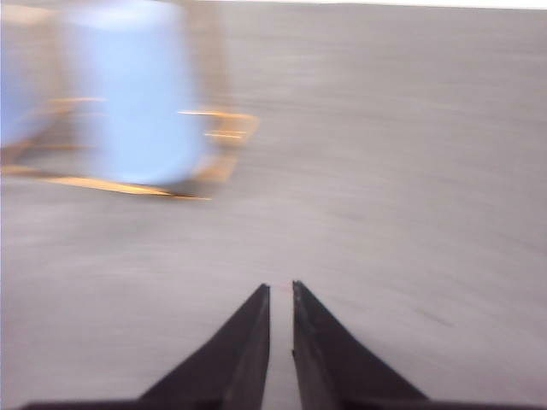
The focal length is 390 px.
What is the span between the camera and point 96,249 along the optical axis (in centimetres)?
29.0

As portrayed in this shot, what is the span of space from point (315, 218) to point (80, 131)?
0.876 feet

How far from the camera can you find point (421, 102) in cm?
40.6

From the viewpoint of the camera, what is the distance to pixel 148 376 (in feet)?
0.72

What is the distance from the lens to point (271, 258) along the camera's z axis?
27.7cm

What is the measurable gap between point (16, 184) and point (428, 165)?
1.199 ft

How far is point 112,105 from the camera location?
0.25m

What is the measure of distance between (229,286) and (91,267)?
0.336 ft

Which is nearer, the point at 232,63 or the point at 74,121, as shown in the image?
the point at 74,121

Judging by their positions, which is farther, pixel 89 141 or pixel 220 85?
pixel 220 85

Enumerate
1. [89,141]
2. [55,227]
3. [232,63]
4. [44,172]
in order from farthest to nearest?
[232,63] → [89,141] → [44,172] → [55,227]

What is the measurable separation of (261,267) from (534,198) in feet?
0.72

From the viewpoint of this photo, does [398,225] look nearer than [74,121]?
Yes

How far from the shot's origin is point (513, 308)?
0.24 m

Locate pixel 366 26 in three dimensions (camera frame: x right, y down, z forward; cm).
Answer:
(12.0, -24.9, 54.7)

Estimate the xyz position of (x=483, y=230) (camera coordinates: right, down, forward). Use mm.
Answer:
(148, 19, 285)

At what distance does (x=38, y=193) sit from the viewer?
1.106 feet

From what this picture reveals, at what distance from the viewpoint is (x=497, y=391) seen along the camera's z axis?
0.21m

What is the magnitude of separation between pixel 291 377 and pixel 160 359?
0.08 meters

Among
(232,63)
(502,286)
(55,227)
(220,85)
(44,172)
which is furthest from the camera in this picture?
(232,63)

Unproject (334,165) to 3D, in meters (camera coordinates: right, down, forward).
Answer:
(0.048, -0.035, 0.344)

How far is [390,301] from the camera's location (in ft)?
0.81

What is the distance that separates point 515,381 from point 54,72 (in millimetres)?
573
